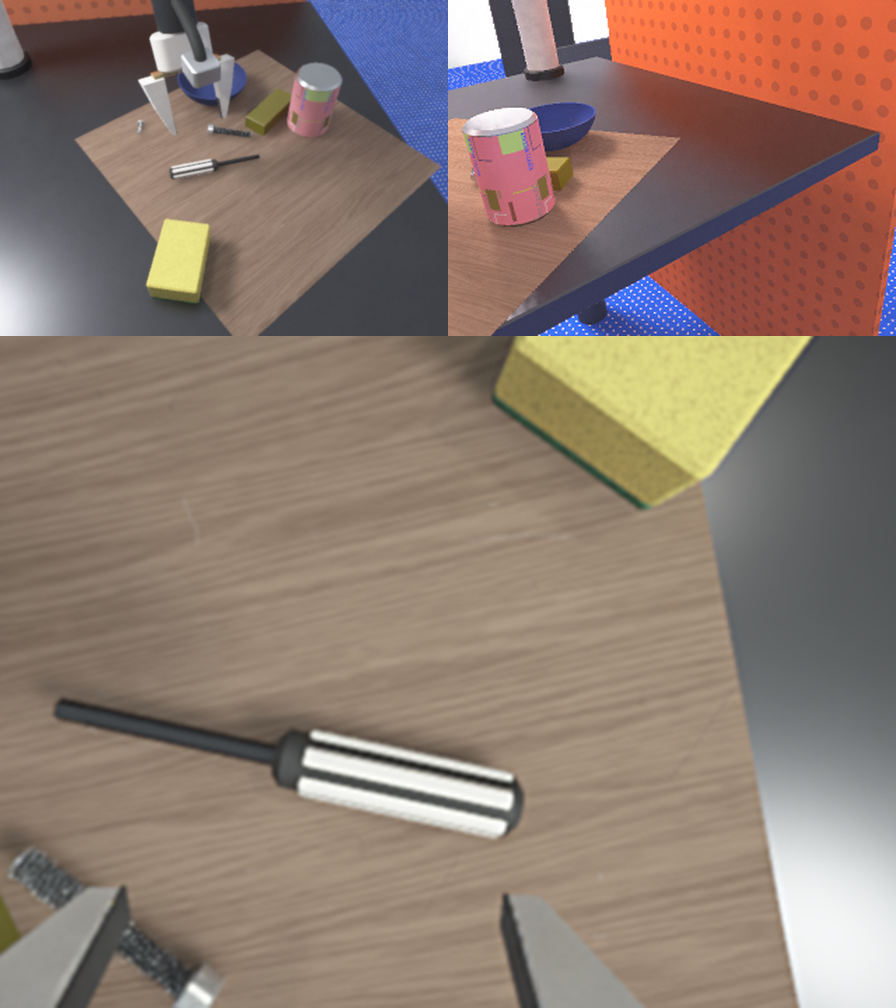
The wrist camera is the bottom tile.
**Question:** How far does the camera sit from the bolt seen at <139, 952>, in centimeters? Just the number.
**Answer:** 19.3

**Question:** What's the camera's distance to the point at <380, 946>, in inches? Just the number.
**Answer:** 8.4

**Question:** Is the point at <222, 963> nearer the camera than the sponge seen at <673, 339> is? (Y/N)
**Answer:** N.

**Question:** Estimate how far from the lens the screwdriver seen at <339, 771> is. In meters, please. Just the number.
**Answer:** 0.192

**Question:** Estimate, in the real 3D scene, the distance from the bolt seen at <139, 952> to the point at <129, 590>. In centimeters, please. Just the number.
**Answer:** 11.8

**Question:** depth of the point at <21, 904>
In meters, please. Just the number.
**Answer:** 0.201

